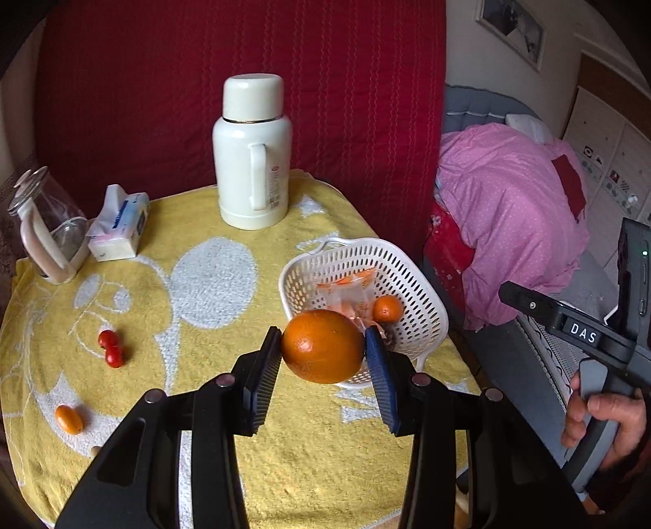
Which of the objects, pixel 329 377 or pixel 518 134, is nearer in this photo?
pixel 329 377

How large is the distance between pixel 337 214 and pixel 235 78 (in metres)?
0.302

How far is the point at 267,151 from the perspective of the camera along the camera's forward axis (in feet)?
1.023

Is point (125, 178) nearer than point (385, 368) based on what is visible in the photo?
No

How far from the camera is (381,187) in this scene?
3.290 ft

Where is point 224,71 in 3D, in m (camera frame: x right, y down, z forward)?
(-0.318, -0.635, 0.578)

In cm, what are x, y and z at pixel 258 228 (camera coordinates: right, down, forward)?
(-10.9, -6.7, 41.0)

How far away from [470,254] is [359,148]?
67.8 centimetres

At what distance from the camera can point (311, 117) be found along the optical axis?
30.42 inches

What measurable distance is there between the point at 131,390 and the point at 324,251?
11.87 inches

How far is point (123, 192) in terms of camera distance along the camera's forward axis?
1.108 feet

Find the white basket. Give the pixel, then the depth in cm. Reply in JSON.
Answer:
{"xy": [423, 285], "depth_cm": 28.5}

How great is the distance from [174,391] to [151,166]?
30.66 inches

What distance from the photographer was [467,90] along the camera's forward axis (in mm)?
1020

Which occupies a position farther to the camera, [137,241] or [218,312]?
[137,241]

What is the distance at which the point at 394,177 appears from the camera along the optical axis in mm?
996

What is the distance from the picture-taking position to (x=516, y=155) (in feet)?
2.902

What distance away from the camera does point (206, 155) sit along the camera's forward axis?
723mm
